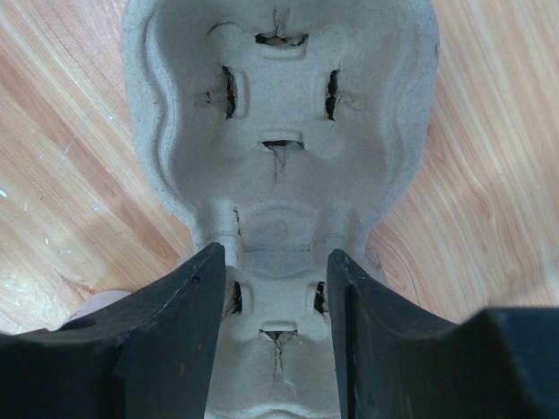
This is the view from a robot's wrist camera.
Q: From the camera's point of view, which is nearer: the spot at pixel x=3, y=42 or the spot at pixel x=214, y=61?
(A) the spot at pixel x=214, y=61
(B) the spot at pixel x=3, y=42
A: (A)
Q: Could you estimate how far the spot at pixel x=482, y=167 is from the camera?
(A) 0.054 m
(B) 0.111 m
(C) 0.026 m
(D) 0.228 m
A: (D)
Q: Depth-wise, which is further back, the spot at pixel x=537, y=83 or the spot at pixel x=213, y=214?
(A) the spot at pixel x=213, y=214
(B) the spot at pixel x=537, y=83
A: (B)
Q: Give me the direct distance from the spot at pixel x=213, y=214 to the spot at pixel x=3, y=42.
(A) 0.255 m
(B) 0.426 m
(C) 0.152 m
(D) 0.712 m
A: (C)
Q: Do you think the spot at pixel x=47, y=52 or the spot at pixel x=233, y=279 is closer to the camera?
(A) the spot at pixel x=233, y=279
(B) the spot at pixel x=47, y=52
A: (A)
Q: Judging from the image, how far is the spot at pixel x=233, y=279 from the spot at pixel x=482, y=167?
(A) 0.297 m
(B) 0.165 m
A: (B)
